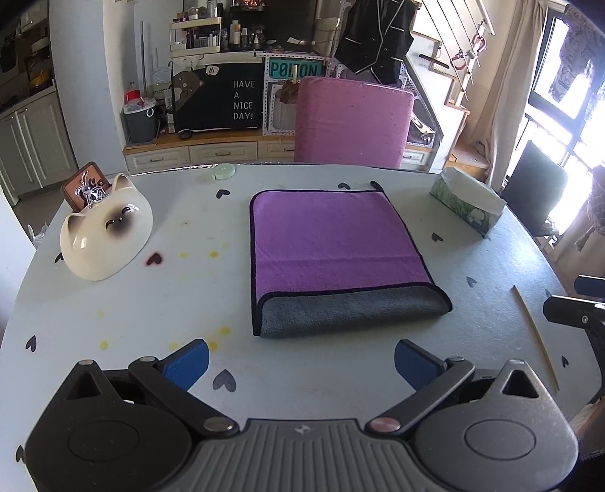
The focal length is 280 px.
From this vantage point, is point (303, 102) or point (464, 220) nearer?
point (464, 220)

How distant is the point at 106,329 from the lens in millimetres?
324

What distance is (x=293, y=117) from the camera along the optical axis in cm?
164.7

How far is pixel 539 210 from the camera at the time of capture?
1.17 meters

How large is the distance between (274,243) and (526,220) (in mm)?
1658

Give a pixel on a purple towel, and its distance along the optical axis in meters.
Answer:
(333, 242), 0.466 meters

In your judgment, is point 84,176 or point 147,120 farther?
point 147,120

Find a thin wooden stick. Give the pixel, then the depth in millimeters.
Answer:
[538, 335], 385 millimeters

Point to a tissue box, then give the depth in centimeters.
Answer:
(467, 203), 52.8 centimeters

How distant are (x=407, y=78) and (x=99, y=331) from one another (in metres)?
2.08

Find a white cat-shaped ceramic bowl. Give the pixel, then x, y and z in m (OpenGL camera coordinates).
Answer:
(106,231), at (-0.281, 0.064, -0.332)

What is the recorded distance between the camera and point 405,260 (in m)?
0.46

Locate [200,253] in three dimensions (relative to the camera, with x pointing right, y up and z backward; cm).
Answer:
(-16.0, 3.5, -42.7)

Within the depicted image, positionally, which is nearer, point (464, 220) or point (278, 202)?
point (278, 202)

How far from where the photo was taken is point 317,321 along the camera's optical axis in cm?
35.6

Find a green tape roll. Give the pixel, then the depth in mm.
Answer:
[224,171], 558 mm

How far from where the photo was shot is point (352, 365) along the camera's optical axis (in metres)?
0.34

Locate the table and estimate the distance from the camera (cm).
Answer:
(151, 303), 36.1 cm

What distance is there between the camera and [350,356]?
349 mm

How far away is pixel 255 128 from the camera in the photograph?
1770mm

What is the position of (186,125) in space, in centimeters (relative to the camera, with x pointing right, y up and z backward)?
(-78.7, 103.4, -162.4)

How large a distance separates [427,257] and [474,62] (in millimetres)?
2067

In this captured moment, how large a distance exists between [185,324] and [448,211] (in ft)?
1.94
